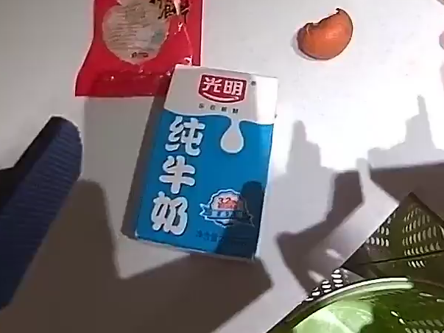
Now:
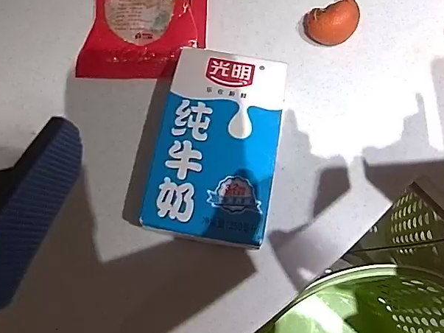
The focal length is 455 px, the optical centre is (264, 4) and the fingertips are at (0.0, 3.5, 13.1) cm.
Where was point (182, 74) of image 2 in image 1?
[176, 92]
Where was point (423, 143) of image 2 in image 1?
[424, 144]
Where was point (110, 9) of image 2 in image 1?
[107, 30]
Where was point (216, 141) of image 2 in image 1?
[208, 155]
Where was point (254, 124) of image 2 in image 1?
[246, 138]
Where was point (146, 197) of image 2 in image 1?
[141, 211]
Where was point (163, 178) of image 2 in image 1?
[157, 192]
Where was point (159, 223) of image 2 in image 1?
[154, 236]
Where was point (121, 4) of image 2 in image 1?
[117, 24]
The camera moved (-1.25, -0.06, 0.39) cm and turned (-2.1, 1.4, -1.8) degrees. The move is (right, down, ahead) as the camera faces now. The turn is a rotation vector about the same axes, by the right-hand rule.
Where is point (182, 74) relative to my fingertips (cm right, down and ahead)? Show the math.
Match in image 1: (176, 92)
Lens distortion: too large to triangulate
Depth ≈ 25.0 cm
Right of the camera = (x - centre x) · depth / focal length = (182 - 264) · 25.0 / 455 = -4.5 cm
Down from the camera = (y - centre y) · depth / focal length = (74 - 4) · 25.0 / 455 = 3.8 cm
From the fingertips = (right, down, depth) - fingertips = (-4.5, 3.8, 25.0) - (0.0, 3.5, 13.1) = (-4.5, 0.3, 11.9) cm
If I closed now, would that point be between the fingertips? no
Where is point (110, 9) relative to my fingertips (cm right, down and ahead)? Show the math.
Match in image 1: (107, 30)
Lens distortion: small
Corrected for the turn = (107, 30) rotated by (2.1, -1.4, 1.8) degrees = (94, 8)
Parallax in x = 94 - 110 = -16 px
Pixels from centre = 94 - 264 = -170 px
Depth = (focal length · move right - pixels from centre · move ahead) / parallax = (455 · (-1.25) - (-170) · 0.39) / (-16) = (-568.75 - (-66.3)) / (-16) = -502.45 / (-16) = 31.4 cm
Right of the camera ≈ -11.1 cm
Down from the camera ≈ 0.4 cm
From the fingertips = (right, down, depth) - fingertips = (-11.1, 0.4, 31.4) - (0.0, 3.5, 13.1) = (-11.1, -3.1, 18.3) cm
If I closed now, would that point be between the fingertips? no
